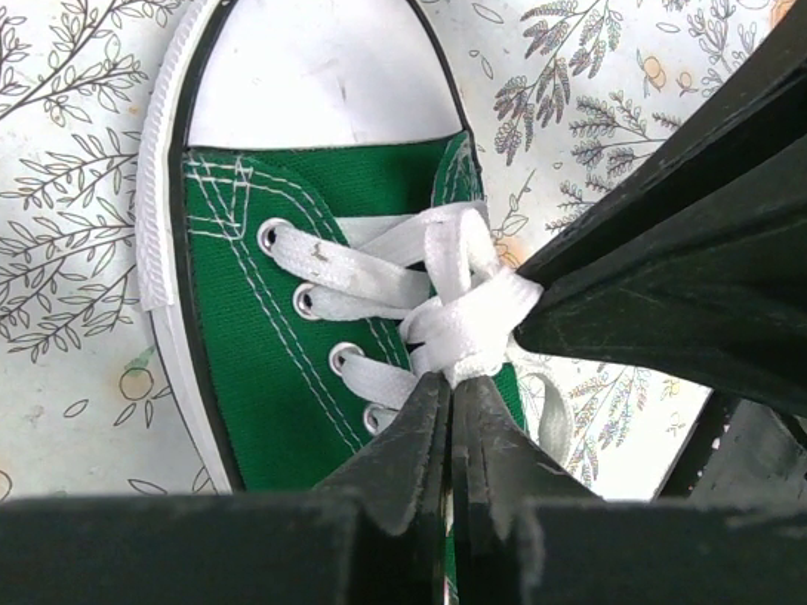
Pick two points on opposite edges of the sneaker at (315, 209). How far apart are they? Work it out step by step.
True size ≈ 8.8 cm
Opposite edges: (139, 270), (474, 156)
Size in the image = √((474 − 139)² + (270 − 156)²) = 354 px
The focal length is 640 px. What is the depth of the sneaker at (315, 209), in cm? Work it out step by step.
Depth = focal length × true size / size in the image = 640 × 8.8 / 354 = 15.9 cm
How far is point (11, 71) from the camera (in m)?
0.154
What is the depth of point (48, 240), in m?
0.157
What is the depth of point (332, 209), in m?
0.151
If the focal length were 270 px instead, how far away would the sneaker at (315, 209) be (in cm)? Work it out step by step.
Depth = focal length × true size / size in the image = 270 × 8.8 / 354 = 6.7 cm
